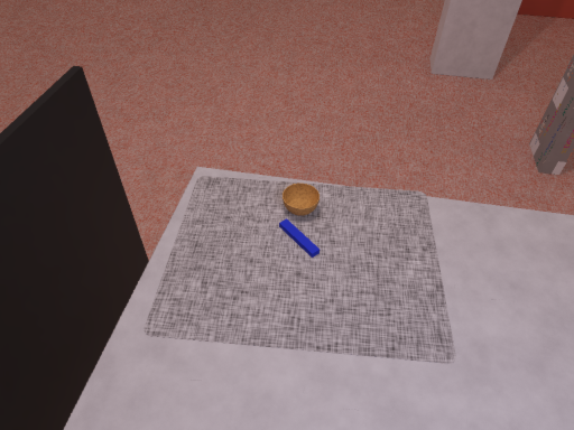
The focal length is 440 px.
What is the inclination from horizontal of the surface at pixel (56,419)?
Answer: ~90°.
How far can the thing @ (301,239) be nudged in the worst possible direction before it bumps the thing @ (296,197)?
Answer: ~18 mm.
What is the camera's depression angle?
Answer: ~46°.
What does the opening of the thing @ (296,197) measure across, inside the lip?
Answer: ~77 mm.
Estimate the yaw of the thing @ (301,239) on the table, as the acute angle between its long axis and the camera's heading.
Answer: ~39°.
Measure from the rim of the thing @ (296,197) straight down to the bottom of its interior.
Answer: ~33 mm.
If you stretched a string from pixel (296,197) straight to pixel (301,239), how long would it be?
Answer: ~128 mm.
